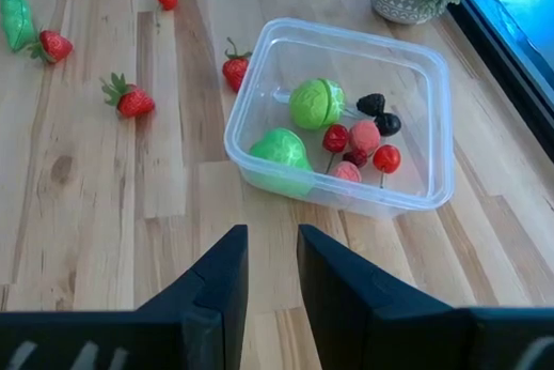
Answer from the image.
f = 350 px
Laying a cloth over one half of the frame, left or right, which half leaves the red berry at [385, 157] covered?
right
Is the red berry at [385, 157] neither left of the centre nor in the exact middle of the photo?
yes
When sorting by increasing size, is it an error if the tupperware comes later than the red berry at [385, 157]?
no
If this photo were flipped upside down, would the tupperware appear above the red berry at [385, 157]?
no
